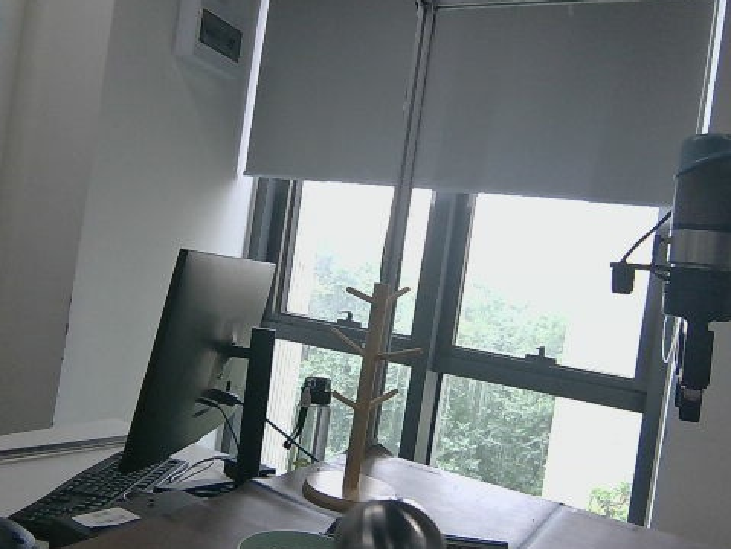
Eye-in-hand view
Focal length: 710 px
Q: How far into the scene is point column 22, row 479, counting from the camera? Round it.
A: 49 inches
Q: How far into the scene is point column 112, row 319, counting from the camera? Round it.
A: 98 inches
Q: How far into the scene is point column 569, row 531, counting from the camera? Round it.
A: 44 inches
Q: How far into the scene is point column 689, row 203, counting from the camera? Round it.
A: 32 inches
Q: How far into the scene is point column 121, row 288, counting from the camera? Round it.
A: 99 inches
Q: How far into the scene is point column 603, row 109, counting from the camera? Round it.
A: 97 inches
